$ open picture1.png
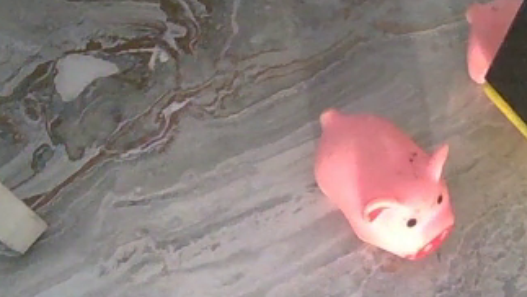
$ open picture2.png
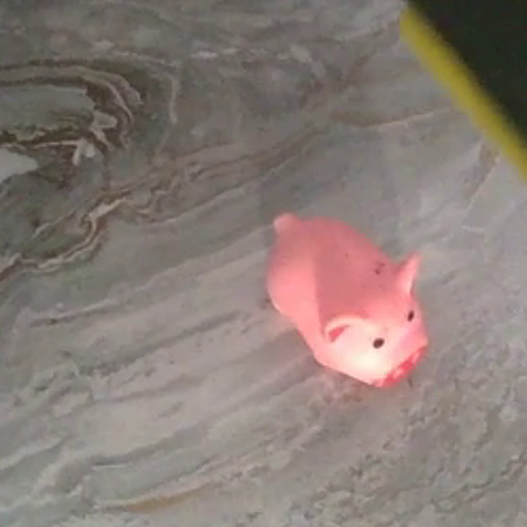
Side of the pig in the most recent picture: right.
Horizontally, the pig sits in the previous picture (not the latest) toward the right.
